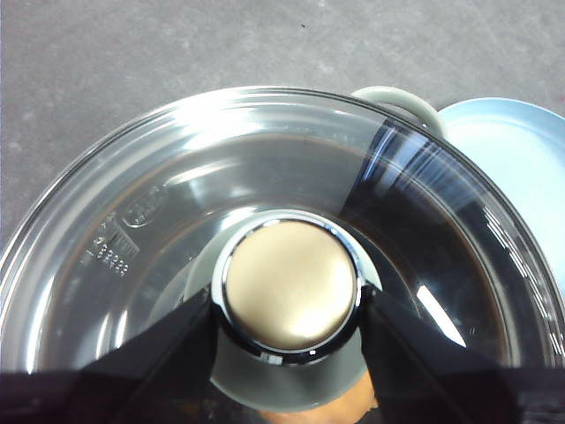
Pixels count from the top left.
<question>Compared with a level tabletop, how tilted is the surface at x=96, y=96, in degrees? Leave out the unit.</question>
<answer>0</answer>
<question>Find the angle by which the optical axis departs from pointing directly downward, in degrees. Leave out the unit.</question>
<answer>23</answer>
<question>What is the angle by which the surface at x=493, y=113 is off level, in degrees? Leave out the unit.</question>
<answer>35</answer>
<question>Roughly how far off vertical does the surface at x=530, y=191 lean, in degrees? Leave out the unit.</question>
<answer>90</answer>
